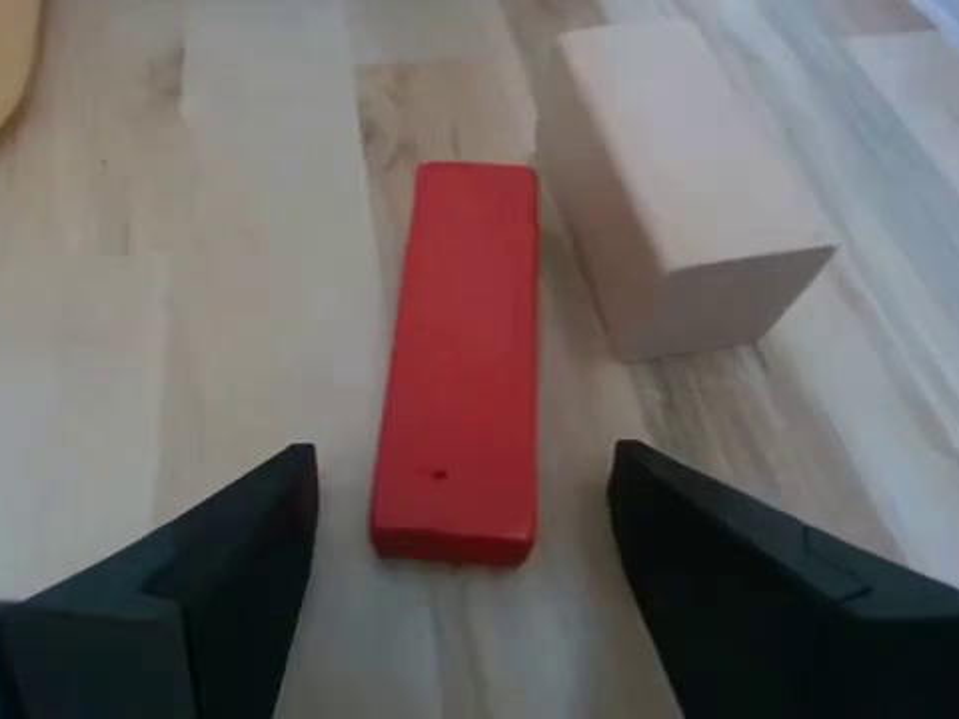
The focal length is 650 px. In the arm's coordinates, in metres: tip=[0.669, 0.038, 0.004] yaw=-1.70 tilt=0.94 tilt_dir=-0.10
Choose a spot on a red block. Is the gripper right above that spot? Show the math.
Red block: pixel (452, 500)
Spot straight below the gripper: (467, 474)
Error right in the picture ≈ -0.004 m
Error up in the picture ≈ -0.012 m
Picture right, in the arm's axes = (cos(yaw), sin(yaw)) = (cos(-1.70), sin(-1.70)) = (-0.129, -0.992)
Picture up, in the arm's axes = (-sin(yaw), cos(yaw)) = (0.992, -0.129)
Move = error right × picture right + error up × picture up = -0.004 × (-0.129, -0.992) + (-0.012) × (0.992, -0.129) = (-0.011, 0.006) m
Target = tip + move = (0.669, 0.038) + (-0.011, 0.006) = (0.658, 0.044) m
Length of the move = √((-0.011)² + 0.006²) = 0.013 m
Lined up (within 0.02 m)? 0.013 < 0.02, so yes
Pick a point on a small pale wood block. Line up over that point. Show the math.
Small pale wood block: pixel (692, 212)
Spot straight below the gripper: (467, 474)
Error right in the picture ≈ 0.034 m
Error up in the picture ≈ 0.028 m
Picture right, in the arm's axes = (cos(yaw), sin(yaw)) = (cos(-1.70), sin(-1.70)) = (-0.129, -0.992)
Picture up, in the arm's axes = (-sin(yaw), cos(yaw)) = (0.992, -0.129)
Move = error right × picture right + error up × picture up = 0.034 × (-0.129, -0.992) + 0.028 × (0.992, -0.129) = (0.023, -0.037) m
Target = tip + move = (0.669, 0.038) + (0.023, -0.037) = (0.692, 0.001) m
Length of the move = √(0.023² + (-0.037)²) = 0.044 m
Lined up already (within 0.02 m)? 0.044 ≥ 0.02, so no
